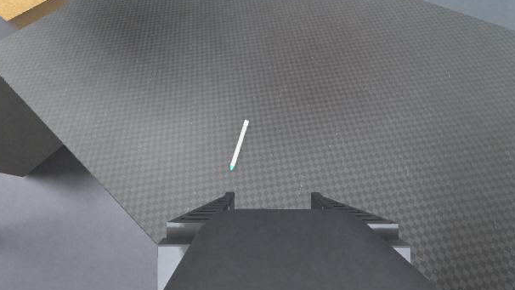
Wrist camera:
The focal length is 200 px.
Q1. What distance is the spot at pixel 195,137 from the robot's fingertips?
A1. 32.1 centimeters

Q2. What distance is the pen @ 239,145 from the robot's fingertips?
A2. 26.6 centimeters

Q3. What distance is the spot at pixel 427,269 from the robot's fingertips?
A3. 35.1 centimeters

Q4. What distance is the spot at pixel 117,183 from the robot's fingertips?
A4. 38.3 centimeters

